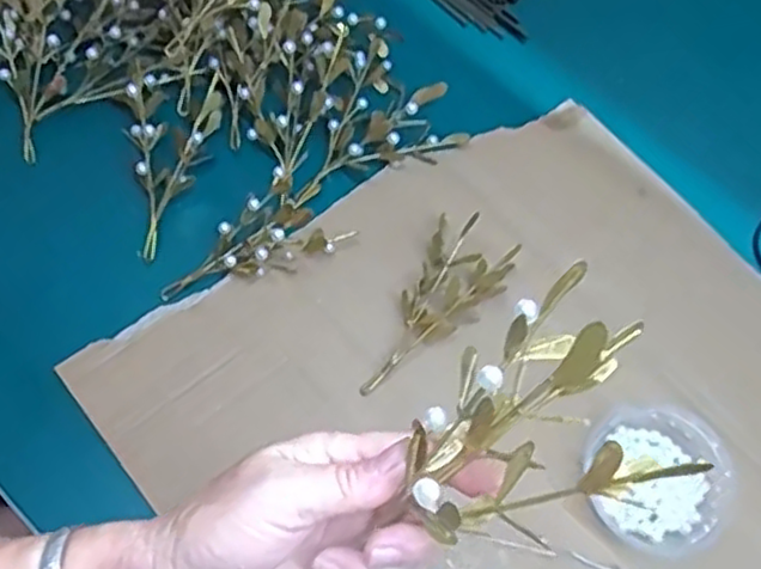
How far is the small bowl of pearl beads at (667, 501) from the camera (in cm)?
60.3
